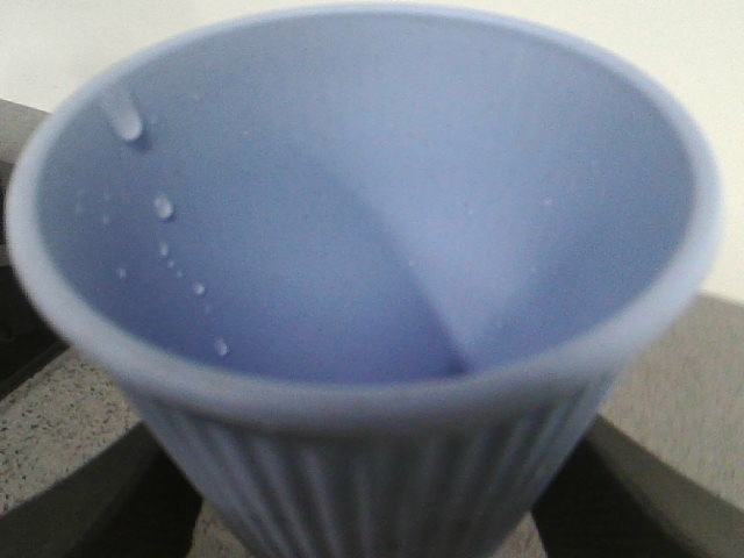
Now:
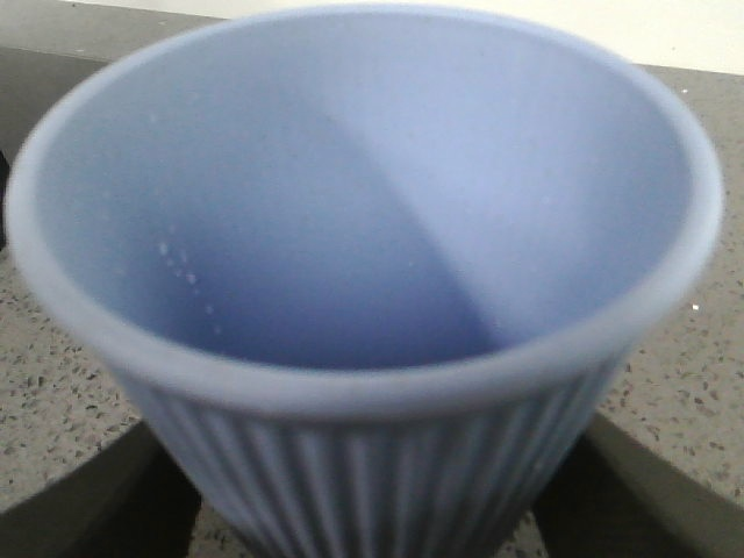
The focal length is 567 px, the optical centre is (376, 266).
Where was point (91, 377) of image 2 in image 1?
hidden
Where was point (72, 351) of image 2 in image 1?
hidden
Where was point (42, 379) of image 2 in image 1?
hidden
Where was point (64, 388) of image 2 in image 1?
hidden
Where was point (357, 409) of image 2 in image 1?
moved
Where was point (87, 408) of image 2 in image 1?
hidden
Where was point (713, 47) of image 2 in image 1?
hidden
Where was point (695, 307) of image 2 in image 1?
hidden
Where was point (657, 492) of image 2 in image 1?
on the gripper
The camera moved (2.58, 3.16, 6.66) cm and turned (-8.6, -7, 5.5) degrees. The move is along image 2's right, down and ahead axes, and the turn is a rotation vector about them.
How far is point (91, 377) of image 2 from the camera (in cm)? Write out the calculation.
Same point in image 1: hidden, so can't triangulate
Depth by eye ≈ 17.9 cm
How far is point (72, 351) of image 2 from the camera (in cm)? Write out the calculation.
Same point in image 1: hidden, so can't triangulate
Depth by eye ≈ 18.7 cm
